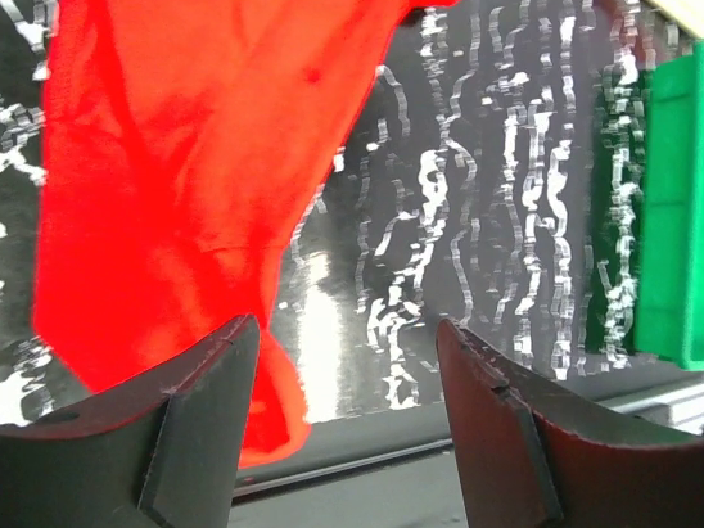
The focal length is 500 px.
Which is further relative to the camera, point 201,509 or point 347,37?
point 347,37

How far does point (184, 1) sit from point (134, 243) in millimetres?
134

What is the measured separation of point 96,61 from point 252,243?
0.125 meters

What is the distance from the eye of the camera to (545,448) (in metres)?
0.067

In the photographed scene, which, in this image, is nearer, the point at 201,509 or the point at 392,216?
the point at 201,509

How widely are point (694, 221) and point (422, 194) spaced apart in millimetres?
347

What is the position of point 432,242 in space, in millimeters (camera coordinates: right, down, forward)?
(64, -17, 401)

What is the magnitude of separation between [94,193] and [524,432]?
252 millimetres

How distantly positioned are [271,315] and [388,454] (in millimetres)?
152

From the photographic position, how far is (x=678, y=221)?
0.553m

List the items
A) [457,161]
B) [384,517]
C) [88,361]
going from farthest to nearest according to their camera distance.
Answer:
1. [457,161]
2. [384,517]
3. [88,361]

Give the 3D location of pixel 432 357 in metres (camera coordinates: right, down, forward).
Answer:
(0.065, 0.075, 0.403)

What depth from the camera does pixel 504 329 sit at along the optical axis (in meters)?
0.455

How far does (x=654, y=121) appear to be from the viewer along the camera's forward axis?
1.940ft

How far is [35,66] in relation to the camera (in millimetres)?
245

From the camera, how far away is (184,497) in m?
0.086

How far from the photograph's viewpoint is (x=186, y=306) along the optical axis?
285 mm

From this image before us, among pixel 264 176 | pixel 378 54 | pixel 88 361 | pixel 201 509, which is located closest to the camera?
pixel 201 509

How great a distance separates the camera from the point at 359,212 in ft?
1.179

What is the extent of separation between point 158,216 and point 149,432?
0.735 ft

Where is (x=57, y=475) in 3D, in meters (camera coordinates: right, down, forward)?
(-0.030, 0.022, 0.051)

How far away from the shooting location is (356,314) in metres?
0.360

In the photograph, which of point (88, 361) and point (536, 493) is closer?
point (536, 493)
